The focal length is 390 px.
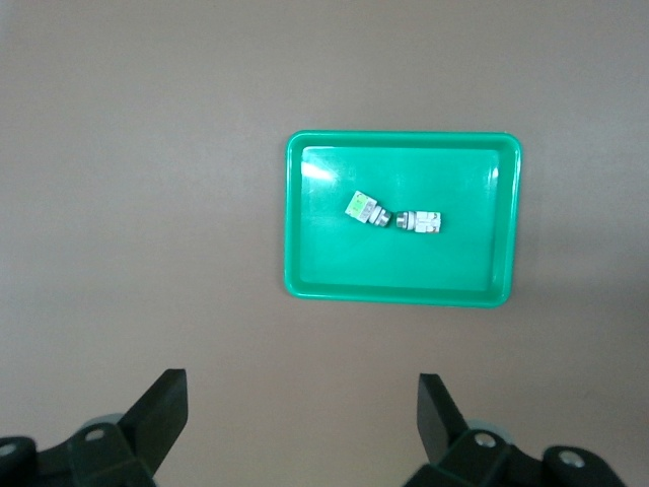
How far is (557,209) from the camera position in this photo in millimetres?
576

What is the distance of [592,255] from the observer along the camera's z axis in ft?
1.902

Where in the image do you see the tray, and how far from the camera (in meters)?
(335, 255), 0.617 meters

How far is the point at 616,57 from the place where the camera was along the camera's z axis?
0.543m

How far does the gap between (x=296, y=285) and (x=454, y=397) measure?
1.021ft

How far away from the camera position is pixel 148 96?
0.614 m

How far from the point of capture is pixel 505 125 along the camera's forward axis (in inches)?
22.38

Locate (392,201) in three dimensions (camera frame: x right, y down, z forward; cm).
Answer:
(9.9, -7.0, 59.7)

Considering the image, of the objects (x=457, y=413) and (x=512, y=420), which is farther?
(x=512, y=420)

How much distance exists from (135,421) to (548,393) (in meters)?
0.665

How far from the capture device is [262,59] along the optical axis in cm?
59.0

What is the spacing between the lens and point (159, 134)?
62.0 centimetres

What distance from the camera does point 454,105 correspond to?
1.875ft

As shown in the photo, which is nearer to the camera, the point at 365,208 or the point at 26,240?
the point at 365,208

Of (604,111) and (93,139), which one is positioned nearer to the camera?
(604,111)

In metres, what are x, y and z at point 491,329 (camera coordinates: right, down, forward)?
(0.254, 0.126, 0.609)

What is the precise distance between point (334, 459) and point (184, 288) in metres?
0.383

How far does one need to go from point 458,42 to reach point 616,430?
0.640 m
